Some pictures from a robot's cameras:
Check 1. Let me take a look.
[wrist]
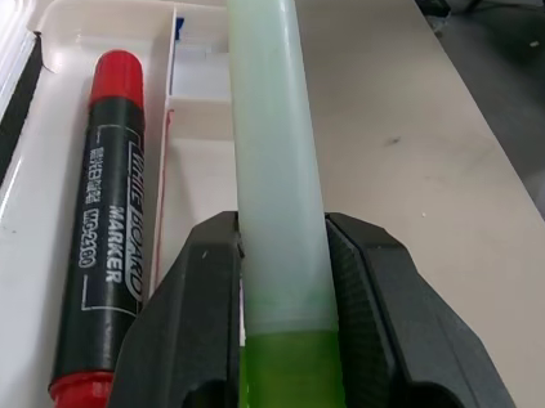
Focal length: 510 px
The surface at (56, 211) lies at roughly 148 mm from the camera.
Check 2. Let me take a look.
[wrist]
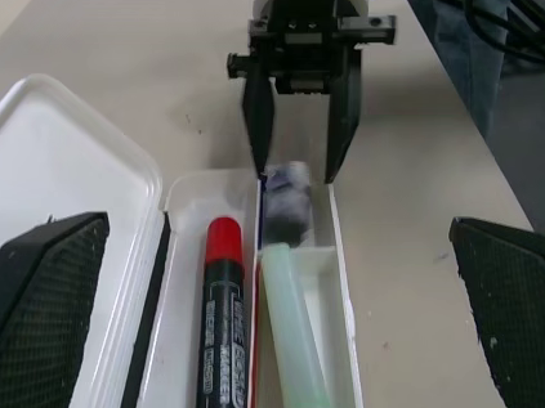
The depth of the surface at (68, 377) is 78 mm.
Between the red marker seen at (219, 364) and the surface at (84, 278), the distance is 112 mm.
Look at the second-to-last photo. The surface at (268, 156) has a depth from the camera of 95 mm.
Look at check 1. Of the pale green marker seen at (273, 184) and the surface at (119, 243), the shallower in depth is the pale green marker seen at (273, 184).
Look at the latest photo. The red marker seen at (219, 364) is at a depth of 187 mm.
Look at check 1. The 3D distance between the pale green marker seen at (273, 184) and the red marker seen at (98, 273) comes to 51 mm.
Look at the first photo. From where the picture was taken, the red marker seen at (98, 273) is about 115 mm away.
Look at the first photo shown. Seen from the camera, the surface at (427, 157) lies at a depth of 192 mm.
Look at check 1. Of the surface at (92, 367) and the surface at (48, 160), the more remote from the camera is the surface at (48, 160).
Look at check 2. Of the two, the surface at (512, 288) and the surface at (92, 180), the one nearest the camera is the surface at (512, 288).
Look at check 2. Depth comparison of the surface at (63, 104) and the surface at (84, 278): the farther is the surface at (63, 104).
